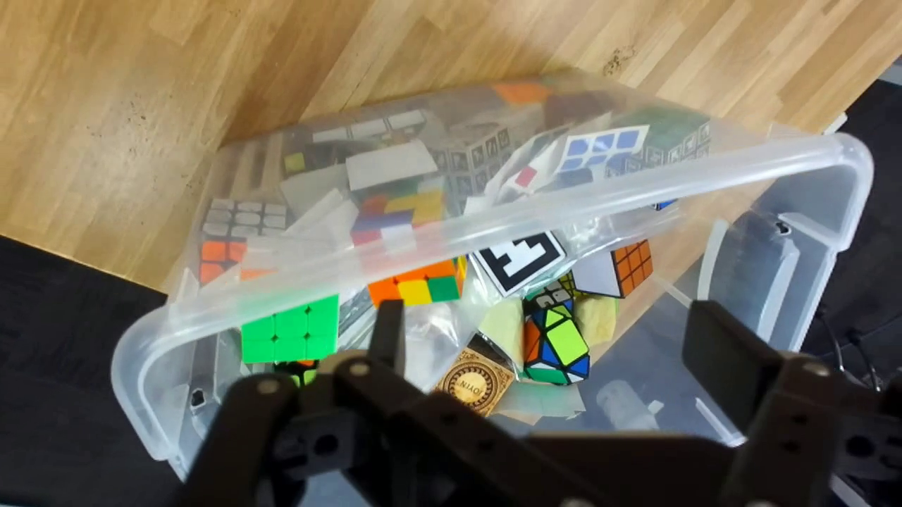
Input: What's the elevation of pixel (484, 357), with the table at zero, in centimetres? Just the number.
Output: 16.1
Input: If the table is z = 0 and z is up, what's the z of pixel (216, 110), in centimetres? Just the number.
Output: 0.0
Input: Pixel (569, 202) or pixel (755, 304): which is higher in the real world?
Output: pixel (569, 202)
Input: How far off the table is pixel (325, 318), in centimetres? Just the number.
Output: 23.2
